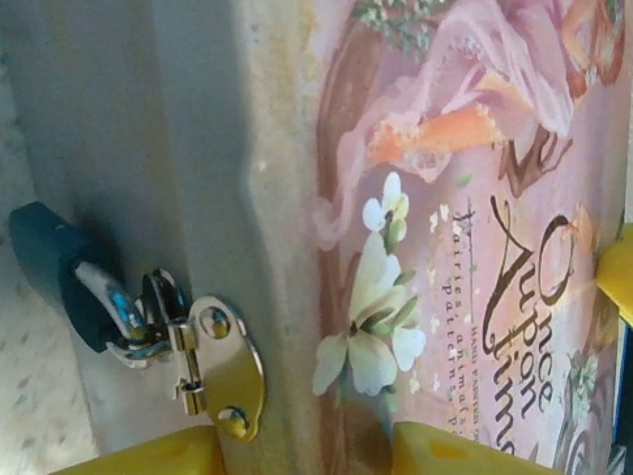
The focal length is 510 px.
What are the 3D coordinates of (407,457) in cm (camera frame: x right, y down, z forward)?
(1.4, 3.4, 7.6)

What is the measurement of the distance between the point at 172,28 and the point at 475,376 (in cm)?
9.1

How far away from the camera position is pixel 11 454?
0.119 metres

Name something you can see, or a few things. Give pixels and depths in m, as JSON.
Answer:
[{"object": "hasp", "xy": [230, 376], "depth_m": 0.072}, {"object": "tin", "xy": [470, 146], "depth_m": 0.100}, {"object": "padlock", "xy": [150, 324], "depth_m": 0.085}]

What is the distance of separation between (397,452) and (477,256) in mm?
44

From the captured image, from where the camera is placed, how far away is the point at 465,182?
0.328 ft

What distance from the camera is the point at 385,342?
8.4 cm

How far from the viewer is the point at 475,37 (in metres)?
0.098

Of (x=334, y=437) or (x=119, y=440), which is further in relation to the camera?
(x=119, y=440)

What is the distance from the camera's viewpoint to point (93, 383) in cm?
12.3

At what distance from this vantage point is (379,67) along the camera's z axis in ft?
0.253

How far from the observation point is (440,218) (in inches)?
3.71

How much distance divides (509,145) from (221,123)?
7.4 cm

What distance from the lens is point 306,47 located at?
2.56 inches

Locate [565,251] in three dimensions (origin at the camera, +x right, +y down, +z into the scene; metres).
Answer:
(0.071, 0.004, 0.146)

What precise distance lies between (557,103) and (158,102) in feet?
0.338

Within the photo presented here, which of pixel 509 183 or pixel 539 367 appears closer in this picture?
pixel 509 183

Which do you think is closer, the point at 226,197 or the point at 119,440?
the point at 226,197
